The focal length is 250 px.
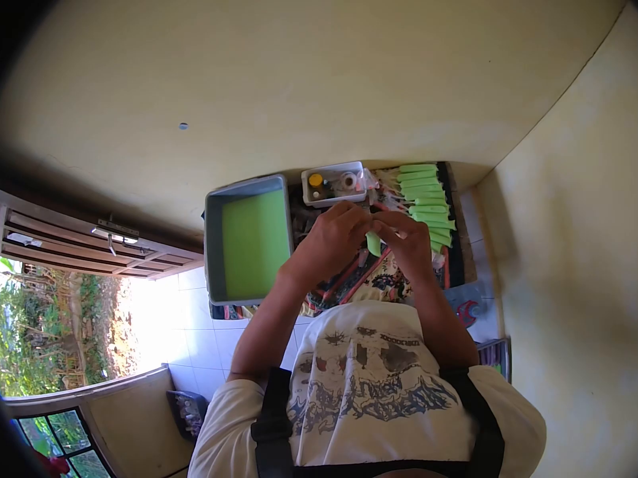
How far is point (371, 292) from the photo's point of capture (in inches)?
30.38

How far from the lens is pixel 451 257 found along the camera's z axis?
0.74m

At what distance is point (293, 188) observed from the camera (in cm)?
90.6

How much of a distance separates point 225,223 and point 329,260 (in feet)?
2.14

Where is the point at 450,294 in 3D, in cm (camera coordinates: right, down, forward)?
(66.8, 28.8, 110.6)

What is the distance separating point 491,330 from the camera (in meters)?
1.00

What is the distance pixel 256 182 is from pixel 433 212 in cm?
59.7

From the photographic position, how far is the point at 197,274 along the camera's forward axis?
183.0 cm

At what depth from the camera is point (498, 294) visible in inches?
37.80

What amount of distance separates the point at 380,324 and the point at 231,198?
697 millimetres

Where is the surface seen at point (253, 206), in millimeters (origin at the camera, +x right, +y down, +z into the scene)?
(-239, -116, 863)

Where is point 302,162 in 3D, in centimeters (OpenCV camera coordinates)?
(-6.1, -26.6, 82.5)

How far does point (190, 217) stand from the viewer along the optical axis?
0.98m

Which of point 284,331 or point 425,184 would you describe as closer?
point 284,331

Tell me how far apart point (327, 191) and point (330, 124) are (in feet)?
0.79

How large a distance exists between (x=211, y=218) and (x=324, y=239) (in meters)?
0.61

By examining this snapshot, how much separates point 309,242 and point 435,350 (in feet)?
1.01

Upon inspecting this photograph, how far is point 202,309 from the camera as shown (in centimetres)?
168.6

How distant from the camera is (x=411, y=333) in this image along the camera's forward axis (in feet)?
1.37
